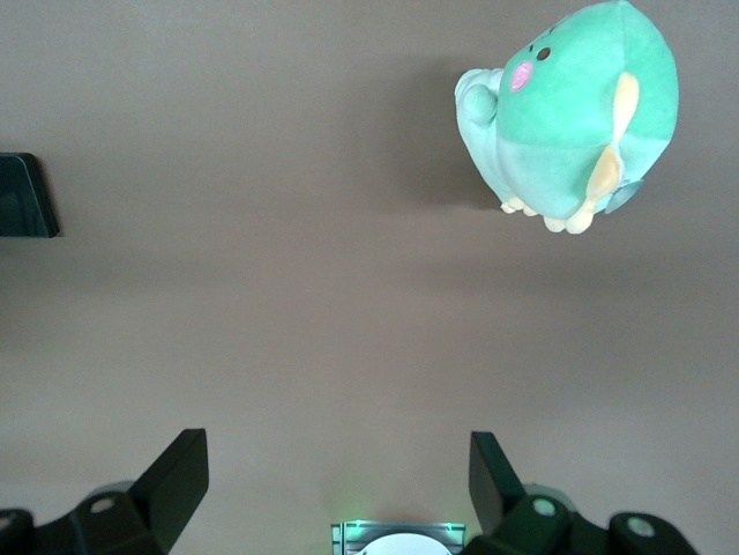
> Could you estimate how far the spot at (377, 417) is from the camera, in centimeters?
56.5
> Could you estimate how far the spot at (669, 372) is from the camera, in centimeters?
53.1
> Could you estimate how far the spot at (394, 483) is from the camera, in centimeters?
61.5
